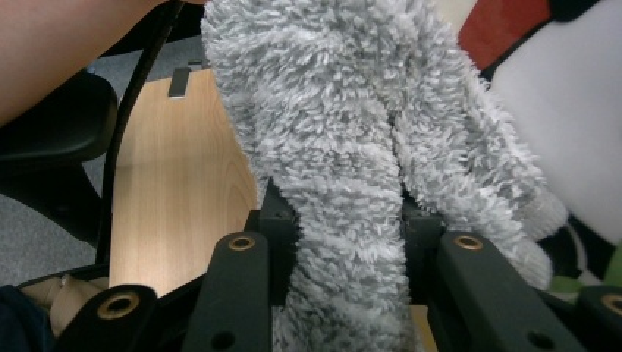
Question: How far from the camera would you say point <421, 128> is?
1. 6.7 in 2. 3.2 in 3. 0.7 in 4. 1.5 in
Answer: 2

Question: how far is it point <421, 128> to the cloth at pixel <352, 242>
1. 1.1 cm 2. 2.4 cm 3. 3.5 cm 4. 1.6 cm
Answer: 3

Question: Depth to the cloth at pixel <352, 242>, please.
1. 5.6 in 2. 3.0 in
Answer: 2

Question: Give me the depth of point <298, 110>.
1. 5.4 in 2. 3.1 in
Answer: 2

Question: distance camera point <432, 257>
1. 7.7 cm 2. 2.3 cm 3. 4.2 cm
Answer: 1

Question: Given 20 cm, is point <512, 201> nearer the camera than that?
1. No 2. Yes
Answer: 2

